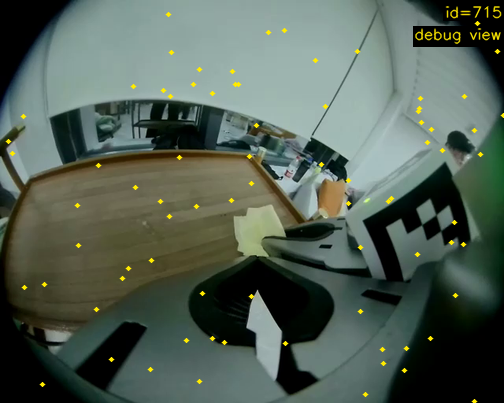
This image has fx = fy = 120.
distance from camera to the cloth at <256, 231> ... 16.2 centimeters
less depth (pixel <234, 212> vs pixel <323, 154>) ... Pixel <234, 212>
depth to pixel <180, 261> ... 11.8 centimeters
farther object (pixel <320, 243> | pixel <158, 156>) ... Pixel <158, 156>
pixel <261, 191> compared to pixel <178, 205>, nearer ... Pixel <178, 205>
